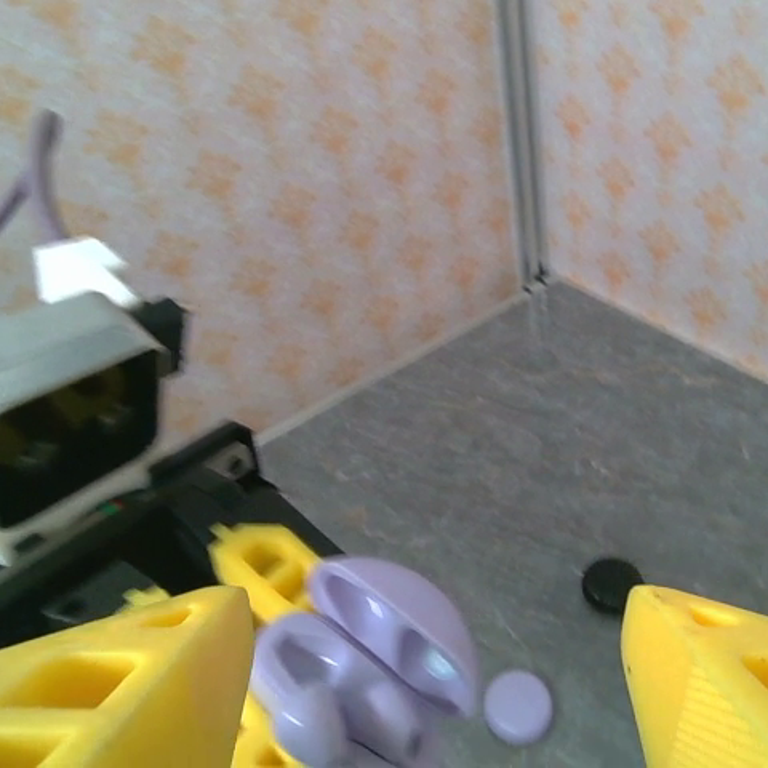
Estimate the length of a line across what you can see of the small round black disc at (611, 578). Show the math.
True size ≈ 4.8 cm
Endpoints: (592, 607), (625, 560)
Size in the image = √((625 − 592)² + (607 − 560)²) = 57 px
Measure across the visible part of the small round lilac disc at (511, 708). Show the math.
True size ≈ 4.9 cm
Endpoints: (484, 708), (552, 708)
Size in the image = 552 − 484 = 68 px
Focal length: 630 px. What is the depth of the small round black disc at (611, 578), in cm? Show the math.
Distance = focal length × true size / size in the image = 630 × 4.8 / 57 = 53.1 cm
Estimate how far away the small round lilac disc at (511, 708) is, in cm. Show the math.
Distance = focal length × true size / size in the image = 630 × 4.9 / 68 = 45.4 cm
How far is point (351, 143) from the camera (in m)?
0.724
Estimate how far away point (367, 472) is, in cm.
67.3
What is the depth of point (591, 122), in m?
0.755
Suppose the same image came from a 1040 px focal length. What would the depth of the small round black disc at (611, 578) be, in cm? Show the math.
Distance = focal length × true size / size in the image = 1040 × 4.8 / 57 = 87.6 cm
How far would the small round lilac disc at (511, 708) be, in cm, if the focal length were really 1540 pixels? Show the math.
Distance = focal length × true size / size in the image = 1540 × 4.9 / 68 = 111.0 cm
